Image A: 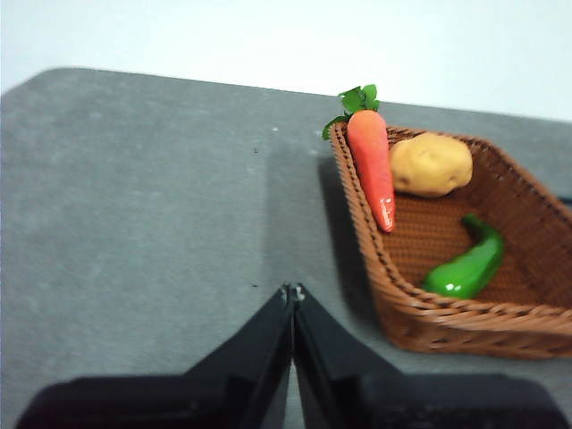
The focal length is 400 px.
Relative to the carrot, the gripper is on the left.
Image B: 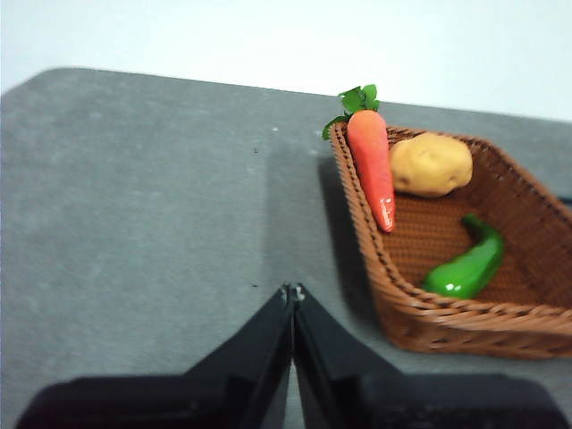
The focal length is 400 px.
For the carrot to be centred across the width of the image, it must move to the left.
